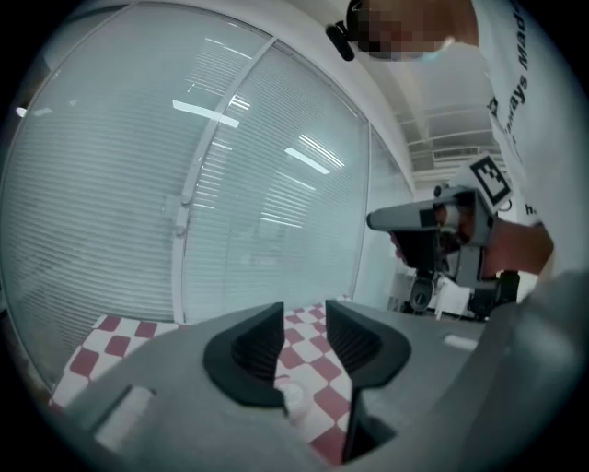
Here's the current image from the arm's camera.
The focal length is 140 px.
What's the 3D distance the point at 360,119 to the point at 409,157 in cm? 217.3 centimetres
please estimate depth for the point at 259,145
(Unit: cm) 51.8 centimetres
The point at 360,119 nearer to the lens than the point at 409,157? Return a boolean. True
